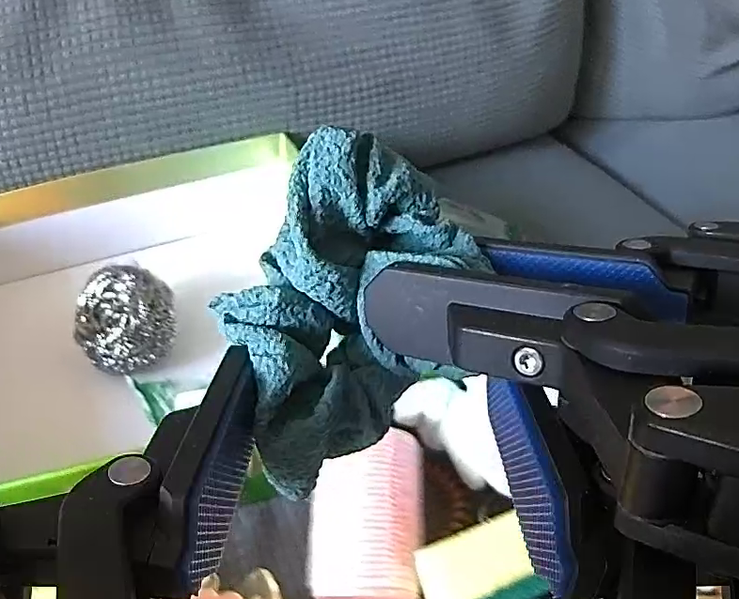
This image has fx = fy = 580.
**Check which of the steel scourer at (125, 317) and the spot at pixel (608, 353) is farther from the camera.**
the steel scourer at (125, 317)

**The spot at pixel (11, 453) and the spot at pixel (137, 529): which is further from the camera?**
the spot at pixel (11, 453)

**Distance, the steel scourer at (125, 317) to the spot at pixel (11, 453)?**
98 mm

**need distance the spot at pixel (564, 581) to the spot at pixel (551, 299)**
44 mm

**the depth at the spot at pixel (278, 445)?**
108 mm

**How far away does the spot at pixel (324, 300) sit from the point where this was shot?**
112 mm

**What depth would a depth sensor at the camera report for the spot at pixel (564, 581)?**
67 mm

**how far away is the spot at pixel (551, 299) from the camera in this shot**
90 mm

